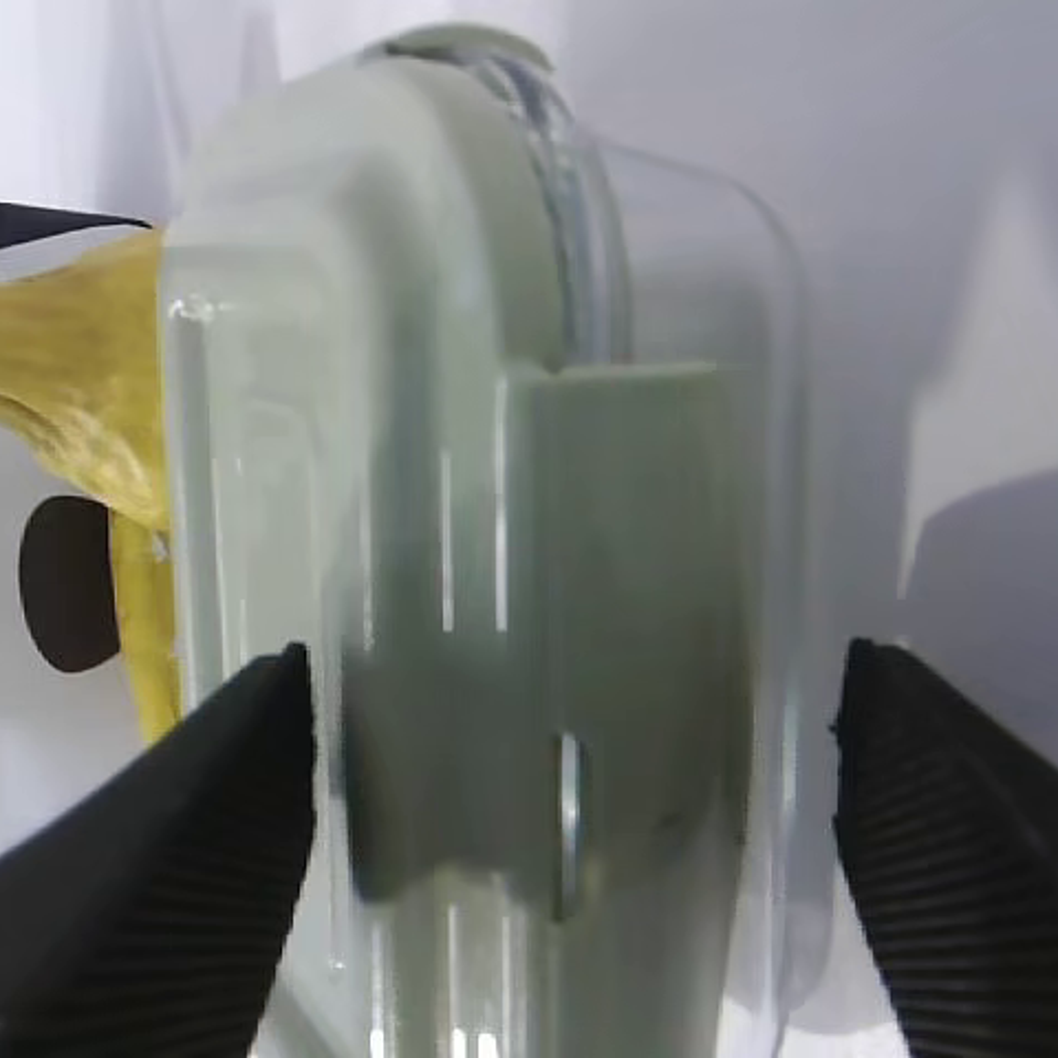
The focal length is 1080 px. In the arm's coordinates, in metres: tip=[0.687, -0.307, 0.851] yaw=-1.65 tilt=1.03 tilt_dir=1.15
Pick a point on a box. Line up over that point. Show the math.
Box: pixel (510, 640)
Spot straight below the gripper: (569, 715)
Gap right in the picture: about 0.017 m, after correcting for the viewing angle (in raw pixels, the point is left of the landing spot)
Gap up in the picture: about 0.015 m
Picture right, in the arm's axes = (cos(yaw), sin(yaw)) = (cos(-1.65), sin(-1.65)) = (-0.079, -0.997)
Picture up, in the arm's axes = (-sin(yaw), cos(yaw)) = (0.997, -0.079)
Move = gap right * picture right + gap up * picture up = 0.017 * (-0.079, -0.997) + 0.015 * (0.997, -0.079) = (0.014, -0.018) m
Goal = tip + move = (0.687, -0.307) + (0.014, -0.018) = (0.701, -0.325) m
Distance to move = sqrt(0.014^2 + (-0.018)^2) = 0.023 m
Already lined up (within 0.02 m)? 0.023 >= 0.02, so no
